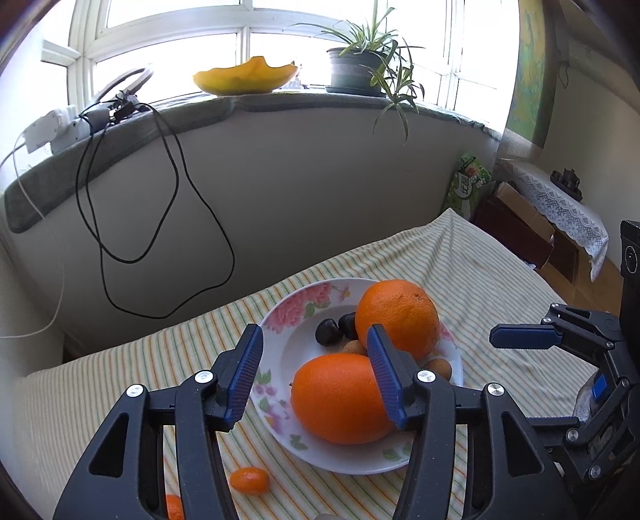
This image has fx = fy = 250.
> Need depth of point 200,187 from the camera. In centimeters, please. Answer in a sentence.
The z-distance from the camera to point 200,187 is 34.0 centimeters.
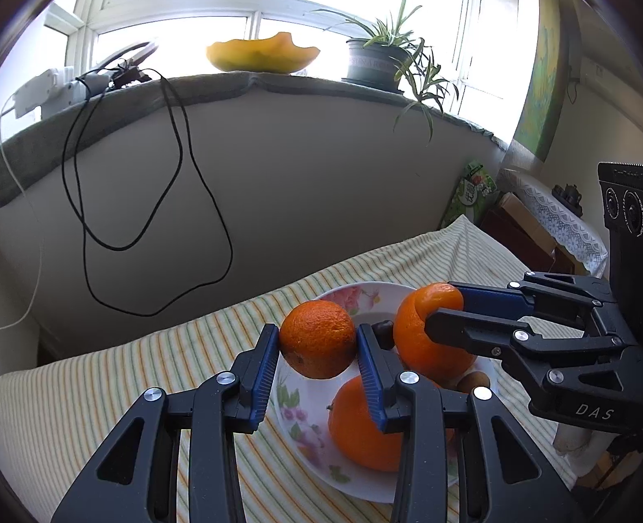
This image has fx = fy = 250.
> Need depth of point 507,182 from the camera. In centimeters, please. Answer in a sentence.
The z-distance from the camera to point 507,182 is 91.8 centimeters.
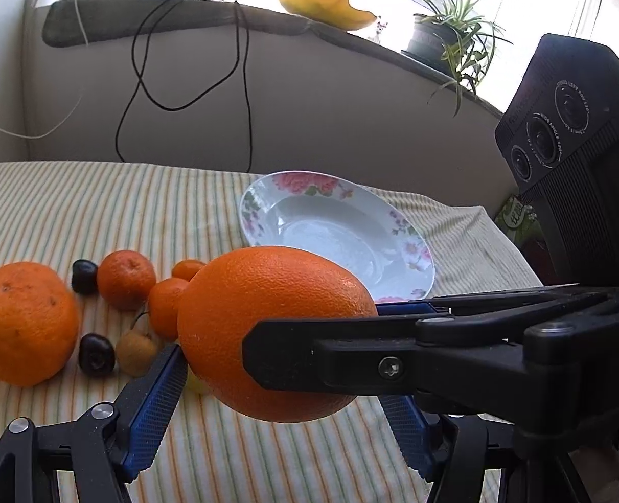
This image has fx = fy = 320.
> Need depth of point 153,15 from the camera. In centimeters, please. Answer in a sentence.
The z-distance from the camera to point 153,15 is 31.4 centimeters.
